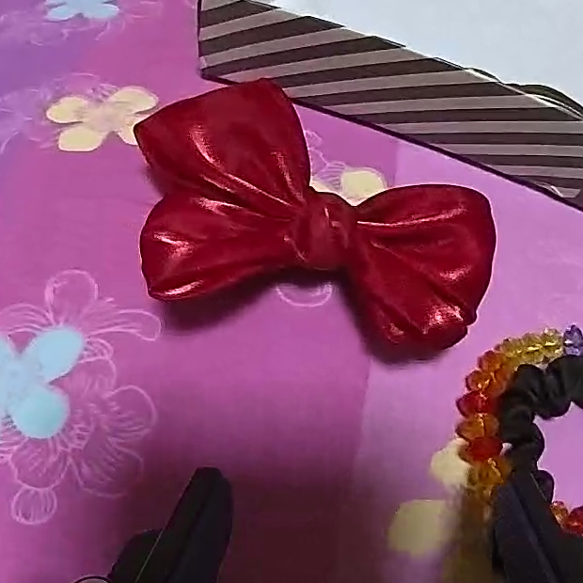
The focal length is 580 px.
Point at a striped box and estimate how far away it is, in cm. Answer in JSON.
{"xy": [459, 110], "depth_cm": 17.6}
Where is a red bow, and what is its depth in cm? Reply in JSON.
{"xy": [239, 212], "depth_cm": 14.5}
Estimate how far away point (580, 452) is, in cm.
15.2
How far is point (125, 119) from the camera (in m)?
0.178
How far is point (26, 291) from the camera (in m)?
0.142
